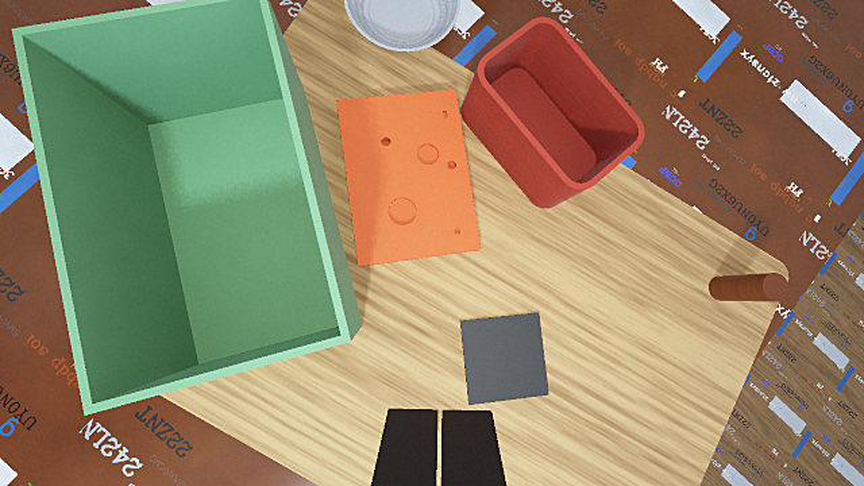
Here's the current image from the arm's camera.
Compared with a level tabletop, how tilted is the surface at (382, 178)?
0°
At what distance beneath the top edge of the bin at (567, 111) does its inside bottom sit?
8.0 centimeters
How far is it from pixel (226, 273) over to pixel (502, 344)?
28.1 centimeters
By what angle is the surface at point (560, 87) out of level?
90°
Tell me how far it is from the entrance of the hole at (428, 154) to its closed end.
0.5 centimeters
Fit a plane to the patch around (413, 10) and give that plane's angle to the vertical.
90°
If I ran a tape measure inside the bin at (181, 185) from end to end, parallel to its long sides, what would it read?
23.7 centimeters
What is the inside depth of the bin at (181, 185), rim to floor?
15.1 centimeters
